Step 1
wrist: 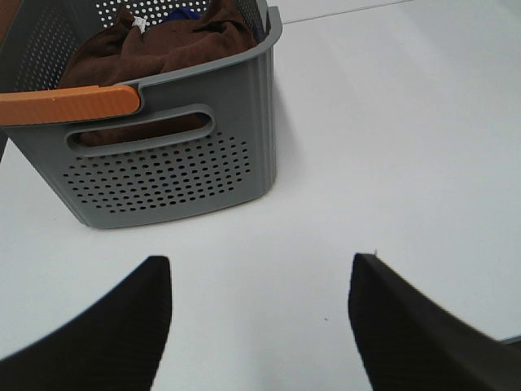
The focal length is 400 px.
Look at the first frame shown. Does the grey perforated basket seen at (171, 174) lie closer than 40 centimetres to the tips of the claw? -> yes
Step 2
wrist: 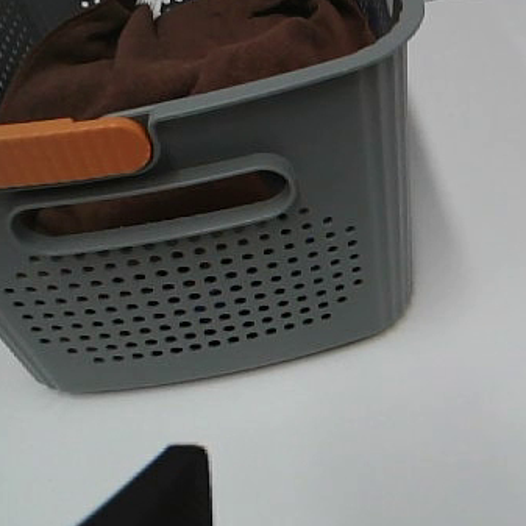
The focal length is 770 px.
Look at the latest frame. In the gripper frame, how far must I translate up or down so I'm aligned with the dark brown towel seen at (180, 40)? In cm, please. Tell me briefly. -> 4.9 centimetres up in the tool frame.
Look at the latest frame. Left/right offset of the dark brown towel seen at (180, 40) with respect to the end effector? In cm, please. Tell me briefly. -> I'd say 12.3 centimetres left.
